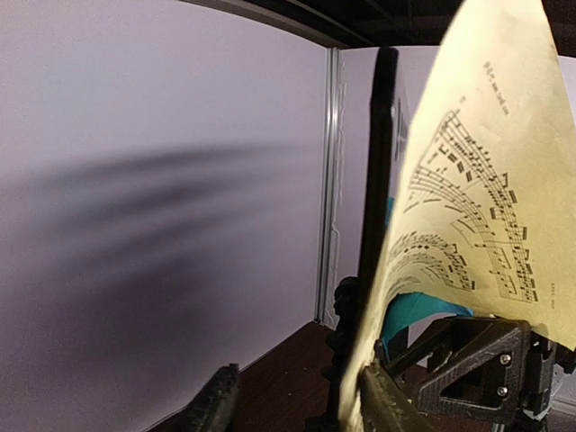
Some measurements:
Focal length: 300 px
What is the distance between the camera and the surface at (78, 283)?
Estimated at 0.434m.
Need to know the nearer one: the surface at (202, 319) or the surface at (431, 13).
Closer: the surface at (202, 319)
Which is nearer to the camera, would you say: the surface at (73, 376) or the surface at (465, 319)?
Should be the surface at (465, 319).
